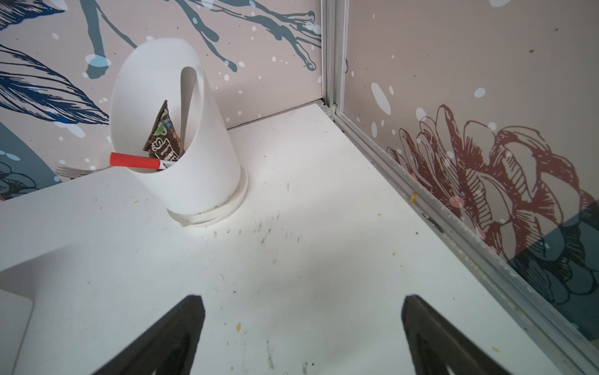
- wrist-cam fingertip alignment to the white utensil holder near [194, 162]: Left: 11.3 centimeters and up: 1.0 centimeters.
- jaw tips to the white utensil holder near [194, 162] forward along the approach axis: 14.6 centimeters.
